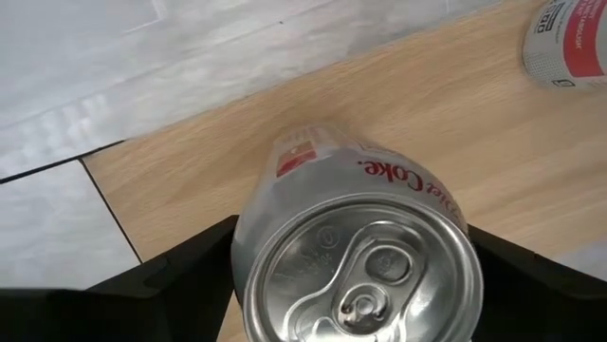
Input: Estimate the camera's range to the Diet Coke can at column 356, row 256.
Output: 78 mm
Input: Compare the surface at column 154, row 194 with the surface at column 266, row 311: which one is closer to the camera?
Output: the surface at column 266, row 311
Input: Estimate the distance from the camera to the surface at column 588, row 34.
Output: 152 mm
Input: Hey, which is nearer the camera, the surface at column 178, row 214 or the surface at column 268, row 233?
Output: the surface at column 268, row 233
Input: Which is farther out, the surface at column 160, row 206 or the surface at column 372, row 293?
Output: the surface at column 160, row 206
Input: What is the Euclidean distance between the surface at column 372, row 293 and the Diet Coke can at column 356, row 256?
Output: 12 mm
